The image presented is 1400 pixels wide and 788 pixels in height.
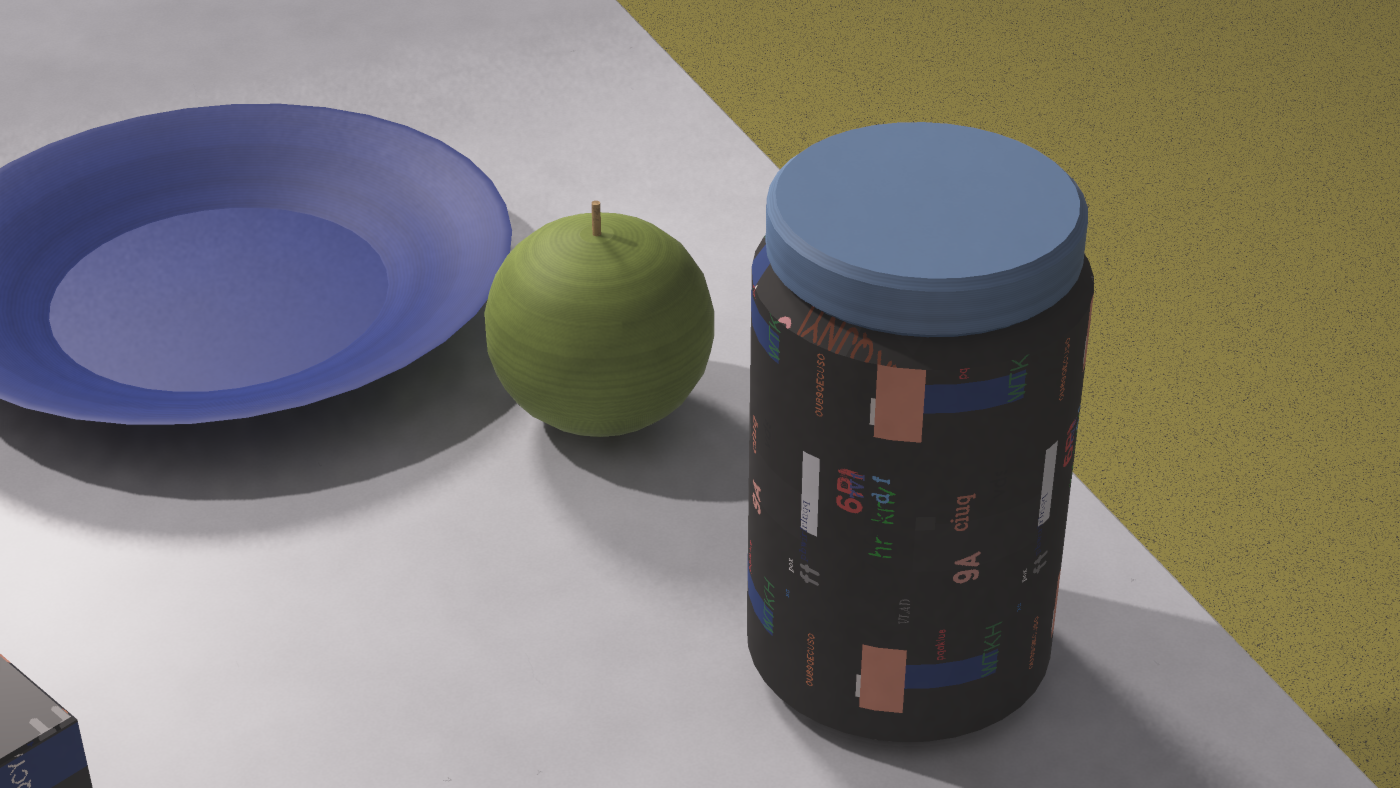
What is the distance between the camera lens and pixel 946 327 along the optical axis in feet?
1.576

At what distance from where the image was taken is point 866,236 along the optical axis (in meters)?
0.489

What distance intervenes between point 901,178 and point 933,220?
0.019m

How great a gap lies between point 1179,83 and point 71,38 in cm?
167.4

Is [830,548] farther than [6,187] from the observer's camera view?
No

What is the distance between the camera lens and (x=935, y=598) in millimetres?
521

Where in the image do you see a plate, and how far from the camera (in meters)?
(235,261), 0.728 meters

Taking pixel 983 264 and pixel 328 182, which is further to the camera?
pixel 328 182

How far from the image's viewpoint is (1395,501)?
70.41 inches

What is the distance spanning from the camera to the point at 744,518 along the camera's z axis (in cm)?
62.7

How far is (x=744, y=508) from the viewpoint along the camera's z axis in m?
0.631

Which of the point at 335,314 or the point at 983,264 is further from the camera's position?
the point at 335,314

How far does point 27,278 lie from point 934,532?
0.341m

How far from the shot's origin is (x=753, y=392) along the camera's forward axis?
1.726 ft

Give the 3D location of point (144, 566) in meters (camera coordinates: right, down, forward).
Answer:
(-0.150, 0.047, 0.611)

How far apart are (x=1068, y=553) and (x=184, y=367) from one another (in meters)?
0.269

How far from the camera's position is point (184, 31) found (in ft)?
2.850

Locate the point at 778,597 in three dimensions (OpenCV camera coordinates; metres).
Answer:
(0.019, 0.049, 0.543)
